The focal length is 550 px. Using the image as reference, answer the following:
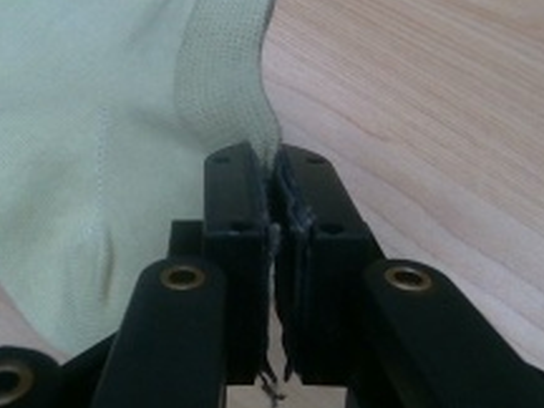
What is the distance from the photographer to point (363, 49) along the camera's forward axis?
24.0 centimetres

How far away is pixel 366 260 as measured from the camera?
79mm

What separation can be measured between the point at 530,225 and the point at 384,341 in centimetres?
17.1

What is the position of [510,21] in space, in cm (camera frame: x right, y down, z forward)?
(10.5, -8.1, 25.0)

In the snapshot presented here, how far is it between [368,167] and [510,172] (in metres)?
0.055

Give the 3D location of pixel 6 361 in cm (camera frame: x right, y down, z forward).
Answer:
(-2.9, 1.7, 5.8)

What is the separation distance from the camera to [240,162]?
0.324 ft

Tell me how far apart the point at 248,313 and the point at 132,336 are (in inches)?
0.83

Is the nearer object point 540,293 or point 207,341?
point 207,341

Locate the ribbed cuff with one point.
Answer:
(217, 56)

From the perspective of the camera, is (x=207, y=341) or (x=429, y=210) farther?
(x=429, y=210)

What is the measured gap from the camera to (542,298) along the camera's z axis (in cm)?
20.8

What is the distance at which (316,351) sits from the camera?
0.265 ft

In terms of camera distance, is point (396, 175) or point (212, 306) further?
point (396, 175)

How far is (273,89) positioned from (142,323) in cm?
17.9

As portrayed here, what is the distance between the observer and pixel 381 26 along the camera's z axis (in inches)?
9.63

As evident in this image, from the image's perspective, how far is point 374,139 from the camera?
0.224 meters

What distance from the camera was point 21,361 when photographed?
5.9 cm
